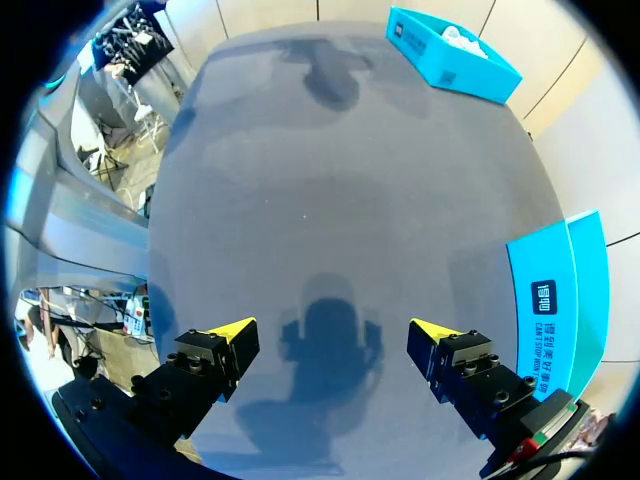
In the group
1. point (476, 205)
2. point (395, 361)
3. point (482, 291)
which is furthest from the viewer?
point (476, 205)

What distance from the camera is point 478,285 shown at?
271mm

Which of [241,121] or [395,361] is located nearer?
[395,361]

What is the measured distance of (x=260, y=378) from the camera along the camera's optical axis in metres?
0.239

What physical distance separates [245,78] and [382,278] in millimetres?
555

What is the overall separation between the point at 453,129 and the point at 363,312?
398 mm

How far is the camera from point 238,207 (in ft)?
0.956

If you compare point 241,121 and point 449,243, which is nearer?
point 449,243

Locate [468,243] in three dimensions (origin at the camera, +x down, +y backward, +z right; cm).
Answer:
(-0.4, -28.5, 21.3)

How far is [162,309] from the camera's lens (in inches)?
9.92

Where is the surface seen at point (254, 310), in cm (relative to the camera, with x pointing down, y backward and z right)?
(8.7, -26.0, -10.7)

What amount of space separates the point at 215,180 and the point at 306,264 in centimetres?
21.3

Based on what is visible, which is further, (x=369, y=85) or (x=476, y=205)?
(x=369, y=85)

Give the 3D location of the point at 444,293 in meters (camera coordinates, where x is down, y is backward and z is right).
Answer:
(0.068, -0.269, 0.159)

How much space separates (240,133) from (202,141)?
8.8 cm

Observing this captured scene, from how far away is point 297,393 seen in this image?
0.775 ft

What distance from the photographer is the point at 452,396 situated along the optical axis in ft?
0.174

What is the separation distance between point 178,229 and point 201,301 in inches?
5.10

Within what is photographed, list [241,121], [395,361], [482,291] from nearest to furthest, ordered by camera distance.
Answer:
[395,361], [482,291], [241,121]

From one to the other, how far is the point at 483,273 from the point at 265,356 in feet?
1.151

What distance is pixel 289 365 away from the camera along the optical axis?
24.5cm

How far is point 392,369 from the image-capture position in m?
0.245

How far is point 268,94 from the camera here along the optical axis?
0.349m
